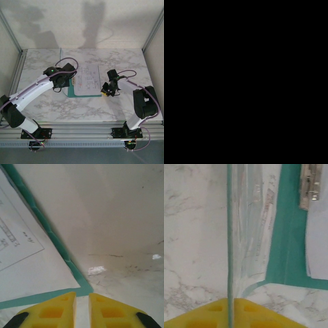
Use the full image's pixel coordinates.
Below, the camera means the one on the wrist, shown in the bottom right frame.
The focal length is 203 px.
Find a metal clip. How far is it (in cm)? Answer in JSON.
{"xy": [310, 172], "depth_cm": 26.5}
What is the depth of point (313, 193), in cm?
26.7
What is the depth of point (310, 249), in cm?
27.2
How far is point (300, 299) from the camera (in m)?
0.276
